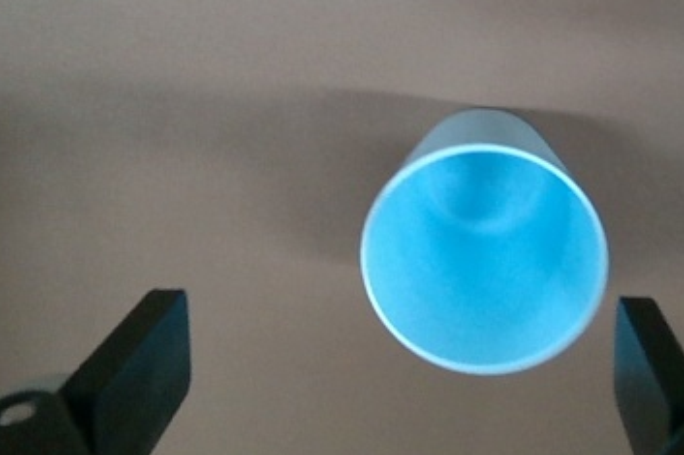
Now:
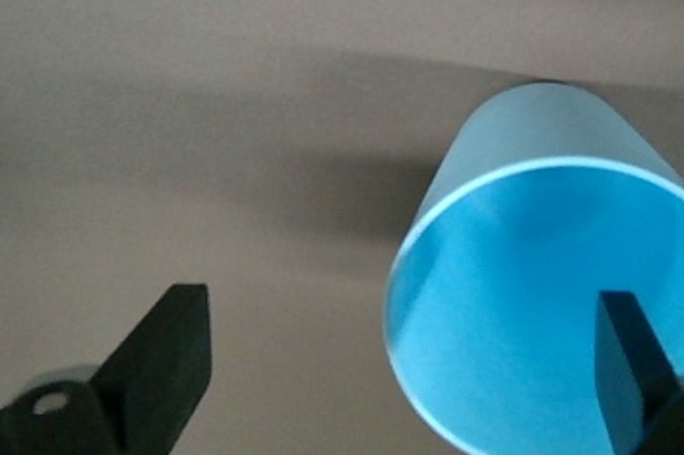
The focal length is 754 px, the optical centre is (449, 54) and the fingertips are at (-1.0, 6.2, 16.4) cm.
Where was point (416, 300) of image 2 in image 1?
[376, 252]
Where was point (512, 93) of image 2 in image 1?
[458, 117]
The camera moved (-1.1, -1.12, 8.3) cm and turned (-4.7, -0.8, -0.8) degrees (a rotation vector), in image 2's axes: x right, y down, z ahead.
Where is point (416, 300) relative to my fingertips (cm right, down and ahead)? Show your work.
Same point in image 1: (376, 252)
Lens distortion: small
Corrected for the turn = (376, 252) rotated by (4.7, 0.8, 0.8) degrees = (386, 186)
Disparity in y = 186 − 300 = -114 px
Pixels from centre = 186 − 54 = 132 px
Depth = (focal length × move down − pixels from centre × move ahead) / disparity = (754 × (-1.12) − 132 × 8.3) / (-114) = (-844.48 − 1095.6) / (-114) = -1940.08 / (-114) = 17.0 cm
Right of the camera = (x − centre x) × depth / focal length = (416 − 449) × 17.0 / 754 = -0.7 cm
Down from the camera = (y − centre y) × depth / focal length = (300 − 54) × 17.0 / 754 = 5.5 cm
Offset = (right, down, depth) − fingertips = (-0.7, 5.5, 17.0) − (-1.0, 6.2, 16.4) = (0.3, -0.7, 0.6) cm
Is that point where the fingertips would close? maybe
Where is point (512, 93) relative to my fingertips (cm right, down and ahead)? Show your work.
Same point in image 1: (458, 117)
Lens distortion: small
Corrected for the turn = (458, 117) rotated by (4.7, 0.8, 0.8) degrees = (468, 55)
Disparity in x = 468 − 512 = -44 px
Pixels from centre = 468 − 449 = 19 px
Depth = (focal length × move right − pixels from centre × move ahead) / disparity = (754 × (-1.1) − 19 × 8.3) / (-44) = (-829.4 − 157.7) / (-44) = -987.1 / (-44) = 22.4 cm
Right of the camera = (x − centre x) × depth / focal length = (512 − 449) × 22.4 / 754 = 1.9 cm
Down from the camera = (y − centre y) × depth / focal length = (93 − 54) × 22.4 / 754 = 1.2 cm
Offset = (right, down, depth) − fingertips = (1.9, 1.2, 22.4) − (-1.0, 6.2, 16.4) = (2.9, -5.0, 6.0) cm
Is that point where the fingertips would close? no
